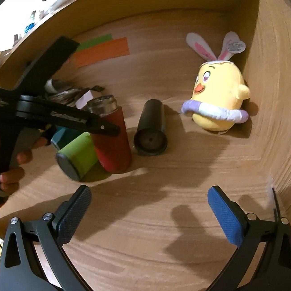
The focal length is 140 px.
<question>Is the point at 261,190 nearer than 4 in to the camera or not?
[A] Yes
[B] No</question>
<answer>[B] No</answer>
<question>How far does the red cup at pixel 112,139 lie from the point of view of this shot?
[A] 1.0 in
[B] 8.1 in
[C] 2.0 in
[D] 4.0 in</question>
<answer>[B] 8.1 in</answer>
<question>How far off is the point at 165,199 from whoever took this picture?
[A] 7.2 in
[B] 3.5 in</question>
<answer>[A] 7.2 in</answer>
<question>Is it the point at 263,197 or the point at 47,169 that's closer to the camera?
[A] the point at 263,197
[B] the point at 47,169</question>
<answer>[A] the point at 263,197</answer>
